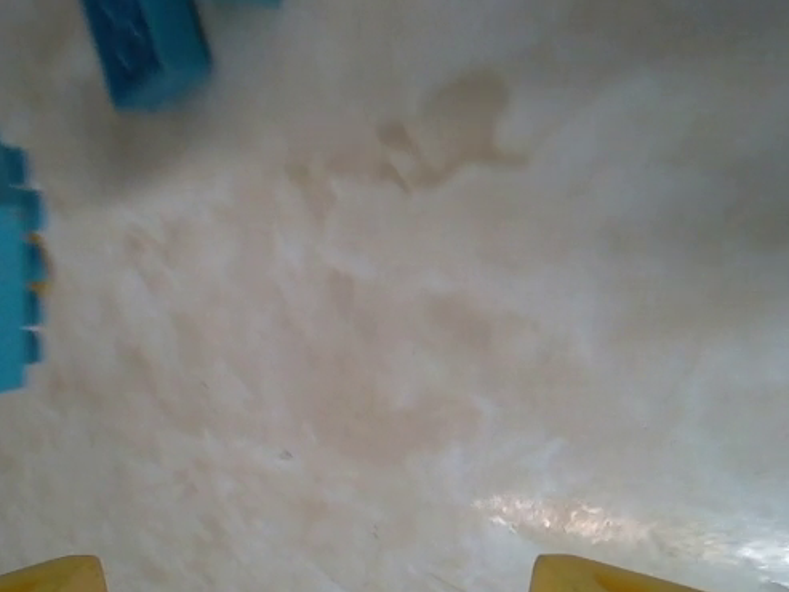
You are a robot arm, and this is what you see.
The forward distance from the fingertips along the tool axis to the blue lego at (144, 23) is 0.162 m.
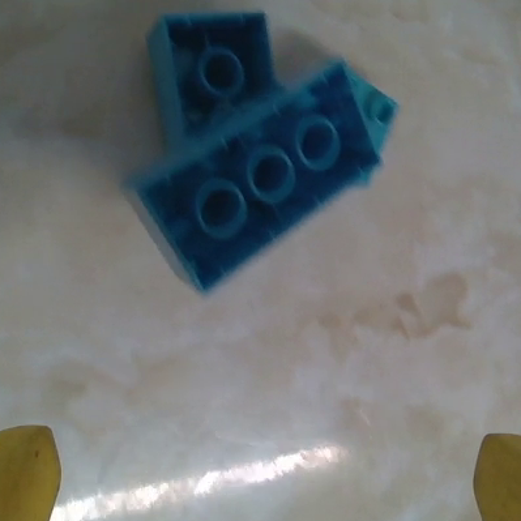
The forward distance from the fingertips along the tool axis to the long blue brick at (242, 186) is 0.056 m.
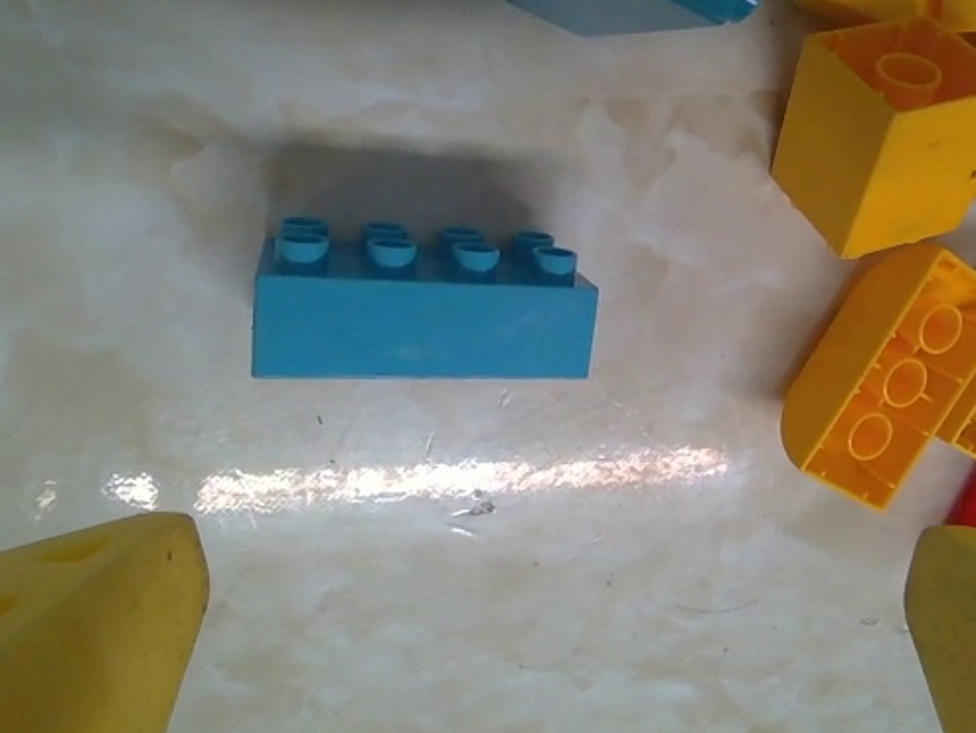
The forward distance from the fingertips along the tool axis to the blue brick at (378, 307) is 0.053 m.
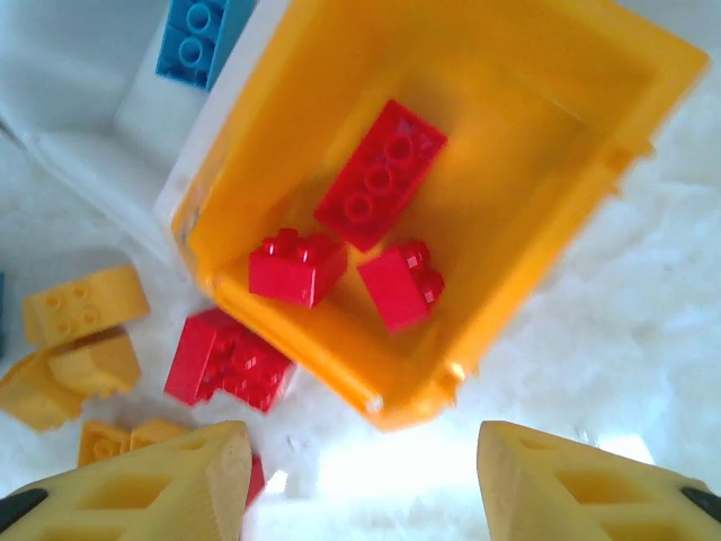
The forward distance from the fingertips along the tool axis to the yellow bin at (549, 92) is 0.144 m.
